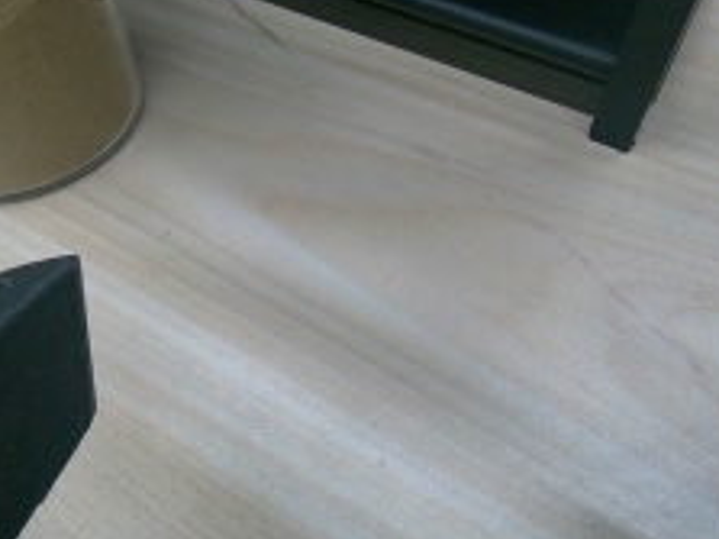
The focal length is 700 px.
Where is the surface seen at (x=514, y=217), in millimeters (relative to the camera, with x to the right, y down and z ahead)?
(45, -15, 202)

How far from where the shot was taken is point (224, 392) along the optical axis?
172 millimetres

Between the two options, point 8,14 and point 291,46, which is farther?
point 291,46

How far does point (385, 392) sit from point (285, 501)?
0.034 metres

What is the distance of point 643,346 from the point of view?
178 mm

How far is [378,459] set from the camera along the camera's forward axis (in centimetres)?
16.2

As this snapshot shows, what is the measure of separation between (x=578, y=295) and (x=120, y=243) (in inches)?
5.00

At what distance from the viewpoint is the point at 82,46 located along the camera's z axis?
18.9cm

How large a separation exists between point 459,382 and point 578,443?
31 millimetres

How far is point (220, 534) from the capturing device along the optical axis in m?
0.152

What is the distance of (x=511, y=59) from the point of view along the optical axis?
0.736 ft

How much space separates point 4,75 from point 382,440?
132 millimetres

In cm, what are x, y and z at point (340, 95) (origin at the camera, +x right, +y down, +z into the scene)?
(-0.6, -5.9, 23.4)

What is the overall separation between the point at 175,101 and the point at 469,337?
0.127 meters

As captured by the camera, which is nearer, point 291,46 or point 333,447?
point 333,447

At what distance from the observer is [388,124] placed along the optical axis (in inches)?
8.89

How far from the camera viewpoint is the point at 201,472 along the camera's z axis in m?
0.160

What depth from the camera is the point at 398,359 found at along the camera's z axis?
17.6 cm

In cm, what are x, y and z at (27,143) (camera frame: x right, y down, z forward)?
(-9.3, -3.5, 19.4)

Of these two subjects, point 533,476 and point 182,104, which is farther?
point 182,104

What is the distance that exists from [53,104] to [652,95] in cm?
17.1
